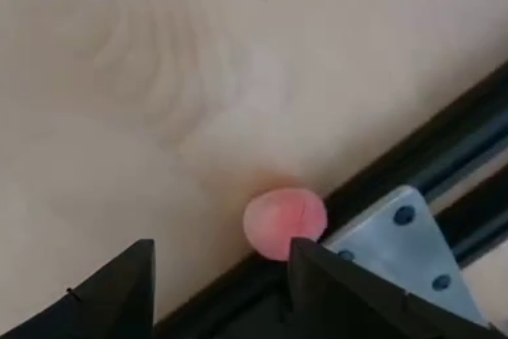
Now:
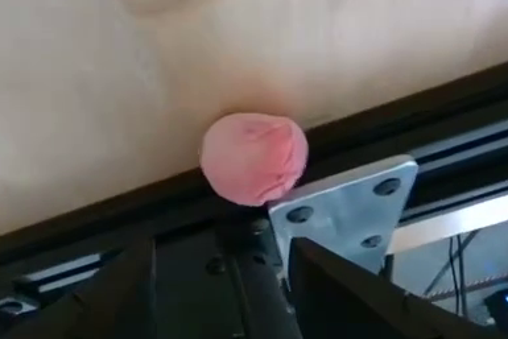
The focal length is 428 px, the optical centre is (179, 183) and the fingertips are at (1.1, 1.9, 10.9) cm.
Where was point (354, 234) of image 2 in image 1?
[416, 276]
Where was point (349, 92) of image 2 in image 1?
[339, 158]
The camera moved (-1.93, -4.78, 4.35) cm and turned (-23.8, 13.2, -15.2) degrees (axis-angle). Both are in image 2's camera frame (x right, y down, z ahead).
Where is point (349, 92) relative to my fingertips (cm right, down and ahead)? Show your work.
In image 1: (339, 158)
Lens distortion: small
With the camera's turn undone = (339, 158) rotated by (23.8, -13.2, 15.2) degrees = (269, 7)
Parallax in y = 7 - 92 = -85 px
Pixels from centre = 7 - 183 = -176 px
Depth = (focal length * move down - pixels from centre * move ahead) / parallax = (428 * (-4.78) - (-176) * 4.35) / (-85) = (-2045.84 - (-765.6)) / (-85) = -1280.24 / (-85) = 15.1 cm
Right of the camera = (x - centre x) * depth / focal length = (349 - 179) * 15.1 / 428 = 6.0 cm
Down from the camera = (y - centre y) * depth / focal length = (92 - 183) * 15.1 / 428 = -3.2 cm
Offset = (right, down, depth) - fingertips = (6.0, -3.2, 15.1) - (1.1, 1.9, 10.9) = (4.9, -5.1, 4.2) cm
Between the fingers? no
